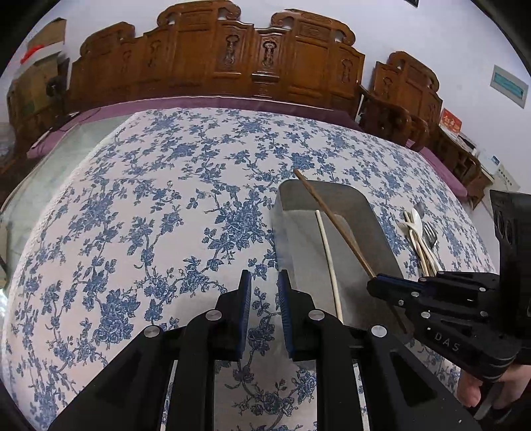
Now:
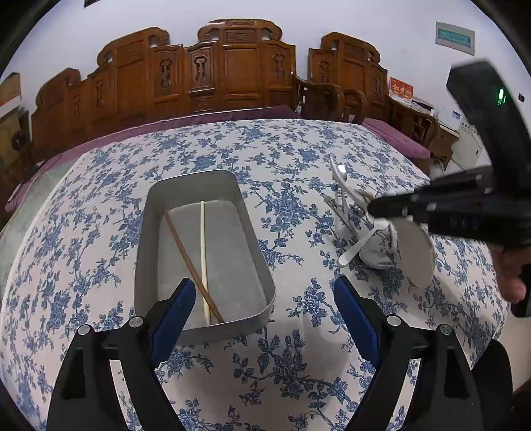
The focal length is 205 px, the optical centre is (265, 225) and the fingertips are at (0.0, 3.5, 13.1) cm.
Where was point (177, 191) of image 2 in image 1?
[312, 196]
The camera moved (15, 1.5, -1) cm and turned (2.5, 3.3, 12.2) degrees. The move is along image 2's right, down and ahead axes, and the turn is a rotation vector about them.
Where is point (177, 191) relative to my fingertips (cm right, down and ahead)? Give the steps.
In image 1: (312, 196)
Lens distortion: too large to triangulate
Estimated depth ≈ 27.5 cm
Right of the camera ≈ -12.8 cm
Down from the camera ≈ -5.0 cm
From the fingertips = (right, down, depth) - fingertips = (-12.8, -5.0, 27.5) - (0.0, 3.5, 13.1) = (-12.8, -8.5, 14.4) cm
If I closed now, would that point be between the fingertips? no
